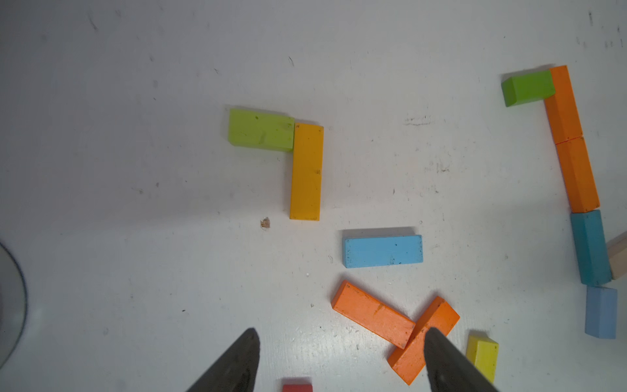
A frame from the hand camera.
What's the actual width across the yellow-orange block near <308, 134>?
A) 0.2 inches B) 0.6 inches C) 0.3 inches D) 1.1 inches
D
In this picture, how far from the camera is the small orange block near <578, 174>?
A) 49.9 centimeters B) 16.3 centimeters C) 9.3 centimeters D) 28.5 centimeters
D
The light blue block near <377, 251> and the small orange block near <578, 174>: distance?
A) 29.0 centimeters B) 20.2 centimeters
A
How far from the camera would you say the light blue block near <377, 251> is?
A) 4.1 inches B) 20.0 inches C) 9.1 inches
C
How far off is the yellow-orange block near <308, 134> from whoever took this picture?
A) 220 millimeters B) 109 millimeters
A
